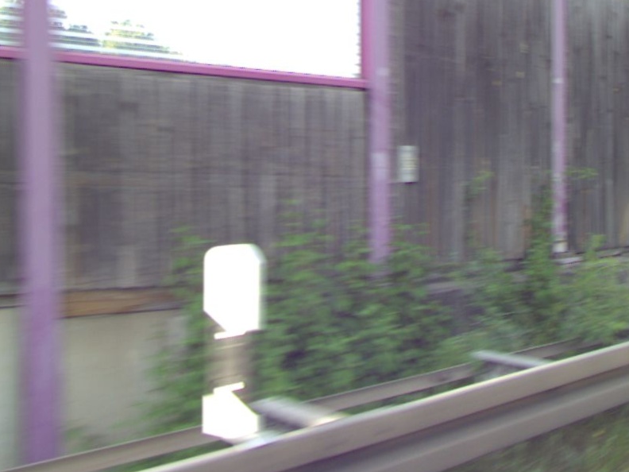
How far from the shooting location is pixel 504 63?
5538 mm

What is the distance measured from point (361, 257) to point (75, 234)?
1569 millimetres

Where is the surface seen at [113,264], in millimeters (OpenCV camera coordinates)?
(-1020, 137, 3996)

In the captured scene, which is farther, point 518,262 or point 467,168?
point 518,262

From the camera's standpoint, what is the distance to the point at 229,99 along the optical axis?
431cm

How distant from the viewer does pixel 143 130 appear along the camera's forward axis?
13.2ft

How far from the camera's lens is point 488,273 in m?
5.02

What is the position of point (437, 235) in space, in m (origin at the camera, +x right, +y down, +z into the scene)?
(0.80, -0.01, 5.15)

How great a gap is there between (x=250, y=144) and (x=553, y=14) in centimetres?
295

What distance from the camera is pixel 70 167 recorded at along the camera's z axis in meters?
3.87

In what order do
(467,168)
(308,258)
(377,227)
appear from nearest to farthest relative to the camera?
(308,258) < (377,227) < (467,168)

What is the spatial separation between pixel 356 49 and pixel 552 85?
2009 millimetres

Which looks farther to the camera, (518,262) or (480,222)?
(518,262)

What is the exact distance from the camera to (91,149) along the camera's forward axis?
12.7ft

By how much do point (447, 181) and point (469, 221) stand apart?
0.35 m

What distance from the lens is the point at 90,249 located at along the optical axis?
3899 millimetres

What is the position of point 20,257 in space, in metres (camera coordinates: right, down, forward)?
(-1.41, 0.10, 3.76)

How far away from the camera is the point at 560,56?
6.04m

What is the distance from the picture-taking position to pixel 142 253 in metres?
4.05

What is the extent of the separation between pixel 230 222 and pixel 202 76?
77 centimetres

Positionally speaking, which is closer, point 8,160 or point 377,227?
point 8,160

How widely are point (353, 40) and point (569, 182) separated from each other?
7.89ft

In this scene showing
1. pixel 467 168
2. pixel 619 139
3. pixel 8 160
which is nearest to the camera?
pixel 8 160
